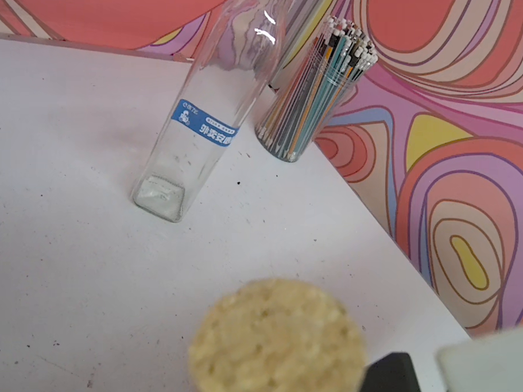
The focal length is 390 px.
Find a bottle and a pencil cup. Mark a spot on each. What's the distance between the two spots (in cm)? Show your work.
Bottle: pixel (235, 65), depth ≈ 28.7 cm
Pencil cup: pixel (304, 105), depth ≈ 53.9 cm
Difference across the image ≈ 8.2 cm
Depth difference = 53.9 − 28.7 = 25.2 cm
Straight-line distance = √(difference across the image² + depth difference²) = √(8.2² + 25.2²) = 26.5 cm
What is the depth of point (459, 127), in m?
0.62
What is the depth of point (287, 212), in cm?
51.5
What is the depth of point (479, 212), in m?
0.62
